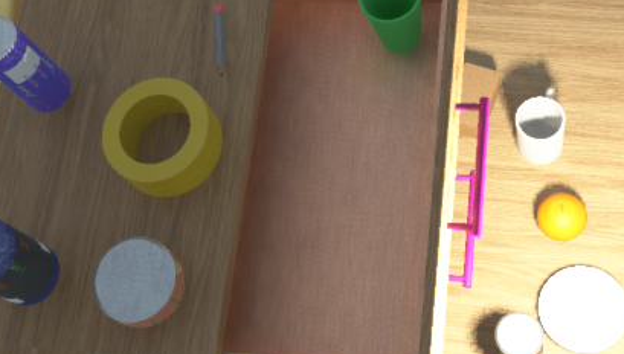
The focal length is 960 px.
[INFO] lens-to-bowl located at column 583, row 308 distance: 4.8 ft
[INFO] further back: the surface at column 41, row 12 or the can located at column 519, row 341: The can located at column 519, row 341
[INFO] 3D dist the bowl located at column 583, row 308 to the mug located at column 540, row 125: 1.0 ft
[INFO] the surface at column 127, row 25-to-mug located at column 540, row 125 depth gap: 1.6 ft
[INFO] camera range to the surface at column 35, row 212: 3.3 ft
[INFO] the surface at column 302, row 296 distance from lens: 3.4 ft
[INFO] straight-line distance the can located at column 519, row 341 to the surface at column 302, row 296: 1.4 ft
